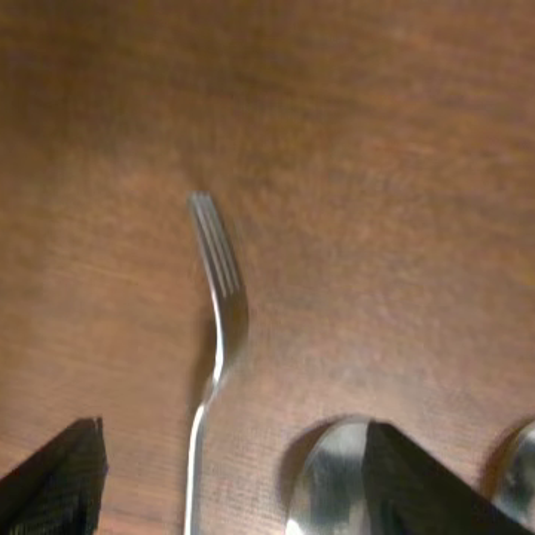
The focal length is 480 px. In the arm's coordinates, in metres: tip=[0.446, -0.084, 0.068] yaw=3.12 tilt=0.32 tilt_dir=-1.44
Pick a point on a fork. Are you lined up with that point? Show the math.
Fork: at (228, 292)
Where the gripper would land: (241, 339)
Gap right in the image: about -0.004 m
Gap up in the image: about 0.018 m
Image right, in the arm's axes = (cos(yaw), sin(yaw)) = (cos(3.12), sin(3.12)) = (-1.000, 0.022)
Image up, in the arm's axes = (-sin(yaw), cos(yaw)) = (-0.022, -1.000)
Move = gap right * image right + gap up * image up = -0.004 * (-1.000, 0.022) + 0.018 * (-0.022, -1.000) = (0.004, -0.018) m
Goal = tip + move = (0.446, -0.084) + (0.004, -0.018) = (0.450, -0.102) m
Distance to move = sqrt(0.004^2 + (-0.018)^2) = 0.018 m
Lined up (within 0.02 m)? 0.018 < 0.02, so yes
